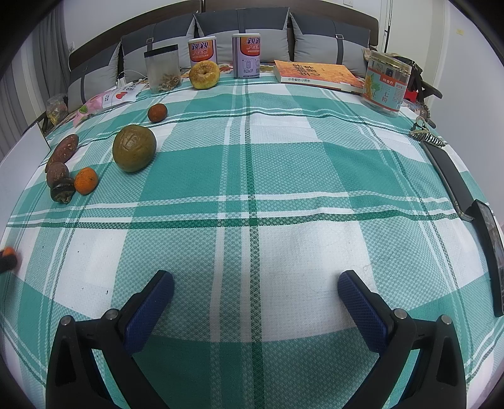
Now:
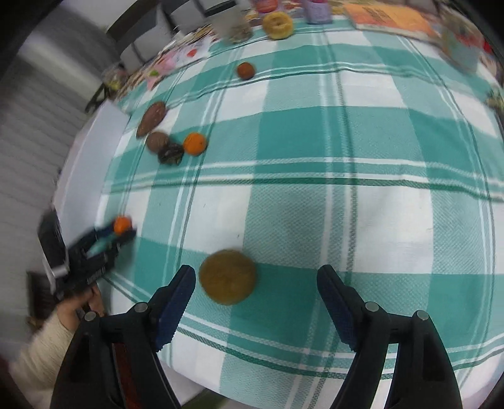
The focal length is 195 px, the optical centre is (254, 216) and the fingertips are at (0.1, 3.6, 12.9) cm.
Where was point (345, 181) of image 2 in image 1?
[242, 221]
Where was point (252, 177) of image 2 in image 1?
[130, 220]
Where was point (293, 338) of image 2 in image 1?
out of view
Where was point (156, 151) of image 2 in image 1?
[50, 185]
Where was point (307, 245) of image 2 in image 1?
[192, 306]
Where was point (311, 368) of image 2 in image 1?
out of view
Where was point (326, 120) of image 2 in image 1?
[225, 158]
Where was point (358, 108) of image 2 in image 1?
[265, 145]
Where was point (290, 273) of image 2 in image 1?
[168, 346]
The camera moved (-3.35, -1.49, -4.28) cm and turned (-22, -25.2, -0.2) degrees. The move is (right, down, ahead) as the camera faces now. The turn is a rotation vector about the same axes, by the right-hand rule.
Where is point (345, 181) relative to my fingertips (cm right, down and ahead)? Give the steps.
Match in image 1: (242, 221)
Lens distortion: too large to triangulate
Estimated depth ≈ 16.4 cm
Right of the camera ≈ 8.4 cm
Down from the camera ≈ -3.3 cm
From the fingertips = (right, down, depth) − fingertips = (8.4, -3.3, 16.4) − (0.1, 3.6, 12.9) = (8.3, -6.9, 3.5) cm
Would closing now pinch that exact spot? no
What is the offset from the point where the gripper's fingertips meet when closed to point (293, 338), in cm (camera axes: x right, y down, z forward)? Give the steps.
Match in image 1: out of view, so can't triangulate
Estimated depth ≈ 14.5 cm
Right of the camera ≈ 3.4 cm
Down from the camera ≈ 10.8 cm
From the fingertips = (right, down, depth) − fingertips = (3.4, 10.8, 14.5) − (0.1, 3.6, 12.9) = (3.3, 7.2, 1.6) cm
Would closing now pinch that exact spot? no
